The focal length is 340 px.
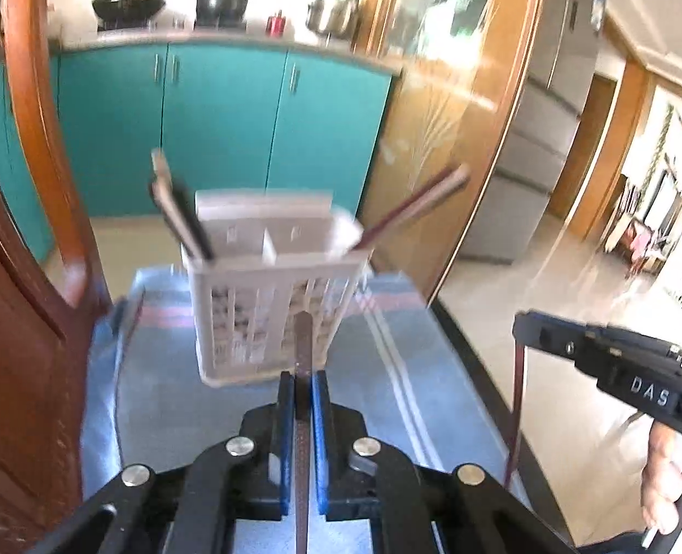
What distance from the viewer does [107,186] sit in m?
1.04

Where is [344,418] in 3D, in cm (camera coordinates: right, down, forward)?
(0.2, 4.1, 9.2)

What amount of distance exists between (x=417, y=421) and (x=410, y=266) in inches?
35.35

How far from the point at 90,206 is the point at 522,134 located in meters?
1.90

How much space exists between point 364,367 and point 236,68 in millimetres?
1099

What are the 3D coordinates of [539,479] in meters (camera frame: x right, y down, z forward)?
(0.660, 0.620, 0.789)

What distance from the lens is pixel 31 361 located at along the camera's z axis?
146mm

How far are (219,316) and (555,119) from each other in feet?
5.83

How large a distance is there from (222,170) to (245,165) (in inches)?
3.58

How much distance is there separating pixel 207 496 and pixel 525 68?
959mm

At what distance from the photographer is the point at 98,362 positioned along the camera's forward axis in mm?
260

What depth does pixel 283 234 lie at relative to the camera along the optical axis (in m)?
0.29

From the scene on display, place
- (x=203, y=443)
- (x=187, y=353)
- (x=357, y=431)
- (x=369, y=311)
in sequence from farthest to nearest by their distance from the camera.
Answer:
(x=369, y=311), (x=187, y=353), (x=203, y=443), (x=357, y=431)

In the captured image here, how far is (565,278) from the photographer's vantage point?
202.2 centimetres

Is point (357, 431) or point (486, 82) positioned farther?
point (486, 82)

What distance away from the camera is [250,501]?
0.06m

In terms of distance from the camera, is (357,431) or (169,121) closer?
(357,431)

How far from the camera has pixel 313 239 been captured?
30.3 cm

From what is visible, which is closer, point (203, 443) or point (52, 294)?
point (52, 294)

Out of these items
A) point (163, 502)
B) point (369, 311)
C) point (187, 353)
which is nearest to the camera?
point (163, 502)

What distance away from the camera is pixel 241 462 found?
68 millimetres

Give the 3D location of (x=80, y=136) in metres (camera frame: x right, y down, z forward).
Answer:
(-0.921, -0.543, 0.870)

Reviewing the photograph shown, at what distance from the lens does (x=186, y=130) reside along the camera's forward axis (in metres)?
1.04
